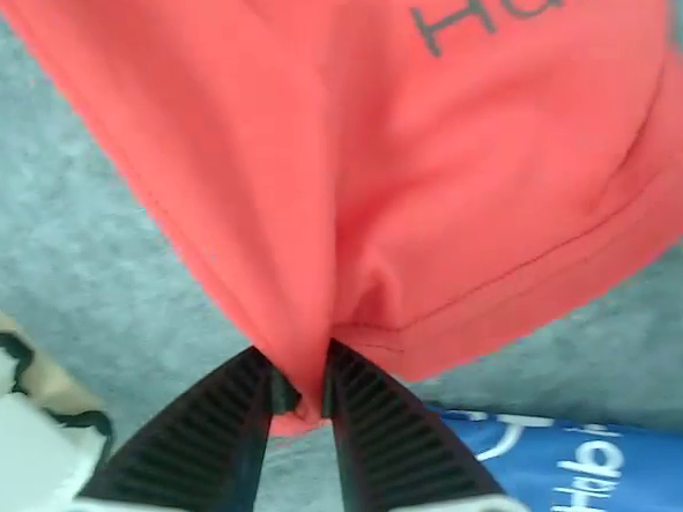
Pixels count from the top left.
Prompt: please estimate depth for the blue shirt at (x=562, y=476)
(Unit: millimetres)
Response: 208 millimeters

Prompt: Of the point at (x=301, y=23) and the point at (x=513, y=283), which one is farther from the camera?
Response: the point at (x=513, y=283)

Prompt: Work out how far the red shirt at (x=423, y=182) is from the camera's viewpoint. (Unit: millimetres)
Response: 163 millimeters

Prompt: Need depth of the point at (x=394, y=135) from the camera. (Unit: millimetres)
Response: 159 millimeters

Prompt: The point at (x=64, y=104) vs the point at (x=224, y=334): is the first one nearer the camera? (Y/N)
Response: Y

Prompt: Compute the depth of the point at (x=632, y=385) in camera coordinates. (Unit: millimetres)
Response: 208 millimeters

